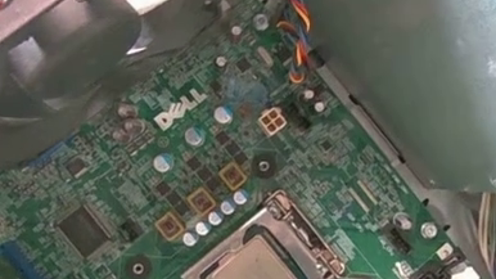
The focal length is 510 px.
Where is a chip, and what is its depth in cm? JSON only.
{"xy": [84, 230], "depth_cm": 23.3}
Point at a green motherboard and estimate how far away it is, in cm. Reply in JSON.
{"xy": [106, 275], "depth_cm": 23.4}
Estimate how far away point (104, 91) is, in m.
0.19
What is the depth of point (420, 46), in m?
0.17
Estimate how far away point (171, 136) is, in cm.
24.2
